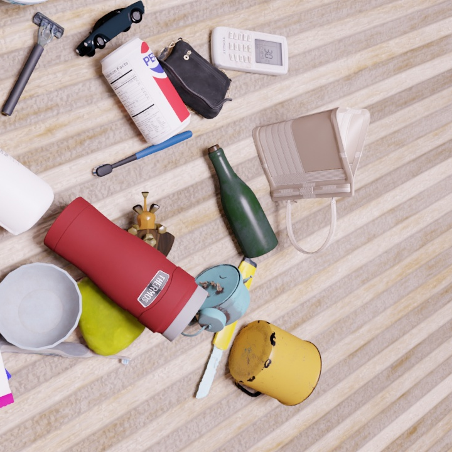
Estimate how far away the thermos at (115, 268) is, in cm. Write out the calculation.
Edge pixels: (57, 218), (192, 319)
True size across the view ~ 21.2 cm
Apparent size = sqrt((192 - 57)**2 + (319 - 218)**2) = 169 px
Focal length ~ 580 px
Distance from the camera = focal length * true size / apparent size = 580 * 21.2 / 169 = 72.8 cm
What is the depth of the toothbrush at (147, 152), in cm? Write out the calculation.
Edge pixels: (93, 174), (192, 134)
True size across the view ~ 14.9 cm
Apparent size = sqrt((192 - 93)**2 + (174 - 134)**2) = 107 px
Distance from the camera = focal length * true size / apparent size = 580 * 14.9 / 107 = 80.8 cm
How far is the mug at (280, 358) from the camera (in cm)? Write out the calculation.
Edge pixels: (231, 345), (316, 385)
True size across the view ~ 13.8 cm
Apparent size = sqrt((316 - 231)**2 + (385 - 345)**2) = 94 px
Distance from the camera = focal length * true size / apparent size = 580 * 13.8 / 94 = 85.1 cm
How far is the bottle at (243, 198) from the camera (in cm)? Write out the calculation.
Edge pixels: (210, 147), (263, 255)
True size across the view ~ 17.8 cm
Apparent size = sqrt((263 - 210)**2 + (255 - 147)**2) = 120 px
Distance from the camera = focal length * true size / apparent size = 580 * 17.8 / 120 = 86.0 cm
